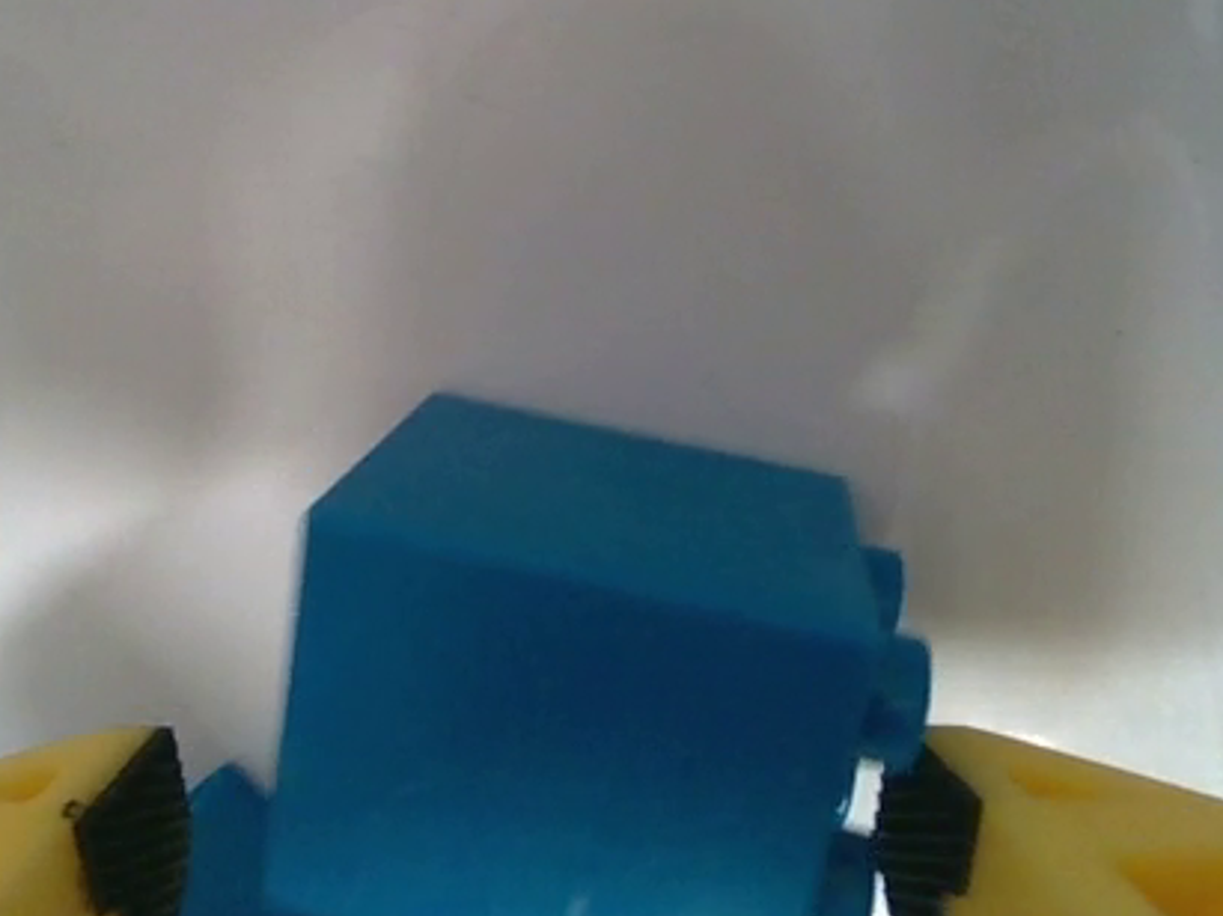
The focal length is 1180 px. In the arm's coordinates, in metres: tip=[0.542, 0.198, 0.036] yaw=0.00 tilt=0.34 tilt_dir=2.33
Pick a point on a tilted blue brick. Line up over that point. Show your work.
Tilted blue brick: pixel (575, 762)
Spot straight below the gripper: (535, 784)
Error right in the image ≈ 0.006 m
Error up in the image ≈ 0.010 m
Image right, in the arm's axes = (cos(yaw), sin(yaw)) = (cos(0.00), sin(0.00)) = (1.000, 0.000)
Image up, in the arm's axes = (-sin(yaw), cos(yaw)) = (0.000, 1.000)
Move = error right × image right + error up × image up = 0.006 × (1.000, 0.000) + 0.010 × (0.000, 1.000) = (0.006, 0.010) m
Target = tip + move = (0.542, 0.198) + (0.006, 0.010) = (0.548, 0.208) m
Distance to move = √(0.006² + 0.010²) = 0.012 m
Lined up to begin with (within 0.02 m)? 0.012 < 0.02, so yes
